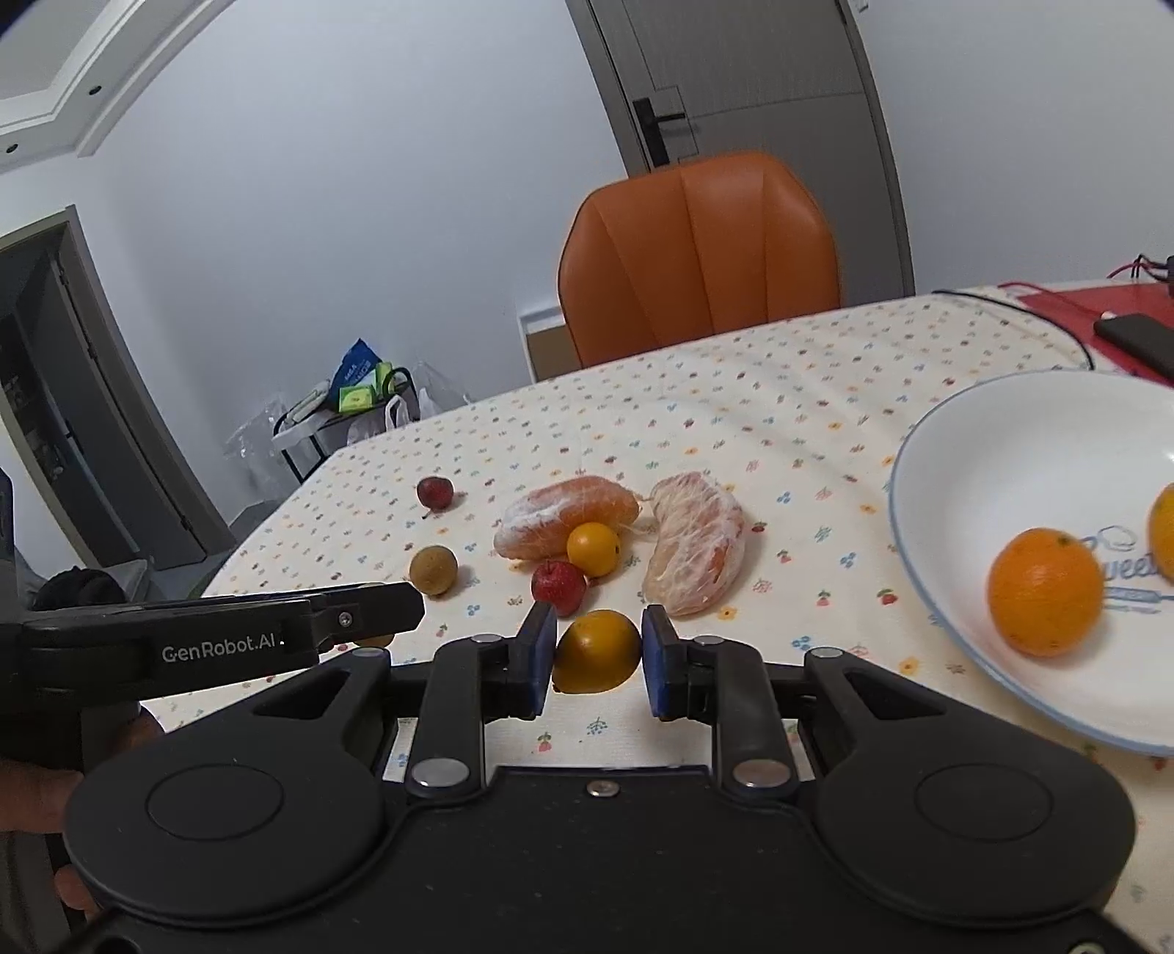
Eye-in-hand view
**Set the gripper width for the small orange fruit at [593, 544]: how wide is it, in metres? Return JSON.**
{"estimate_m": 0.026}

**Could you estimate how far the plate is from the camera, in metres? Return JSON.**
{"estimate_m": 0.187}

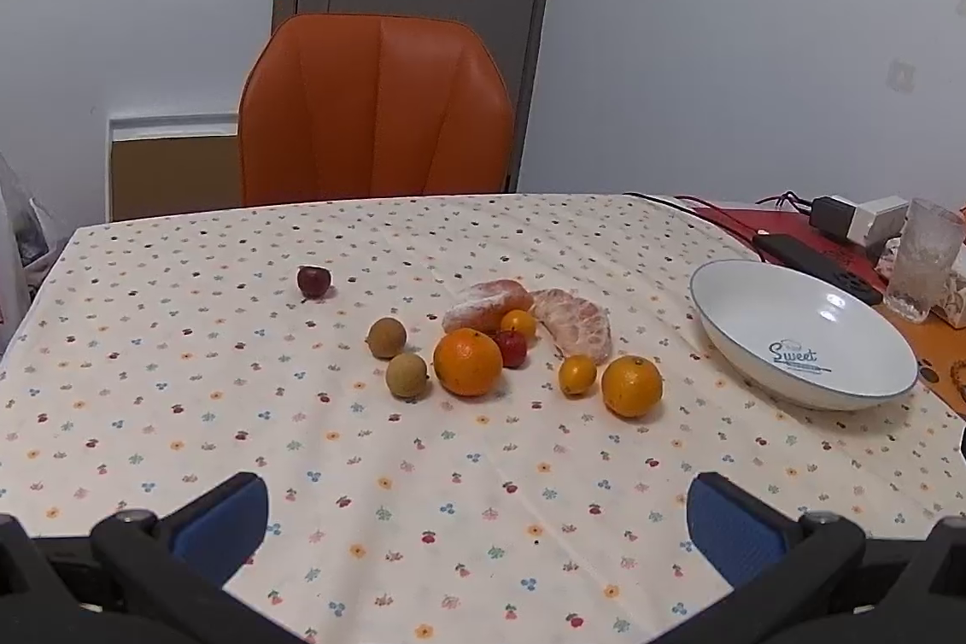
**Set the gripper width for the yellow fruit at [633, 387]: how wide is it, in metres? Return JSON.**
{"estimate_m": 0.039}

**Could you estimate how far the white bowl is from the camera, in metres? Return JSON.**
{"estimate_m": 0.504}

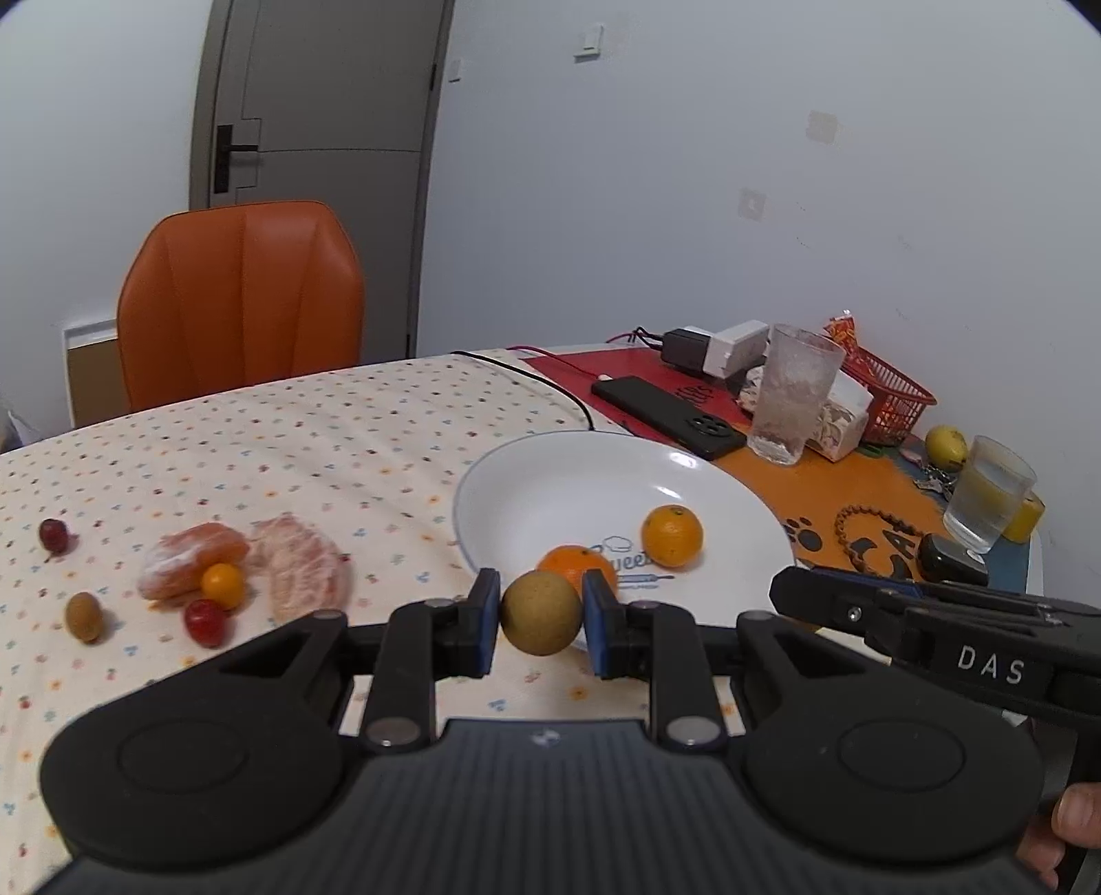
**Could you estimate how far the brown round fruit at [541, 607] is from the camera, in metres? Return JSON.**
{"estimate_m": 0.135}

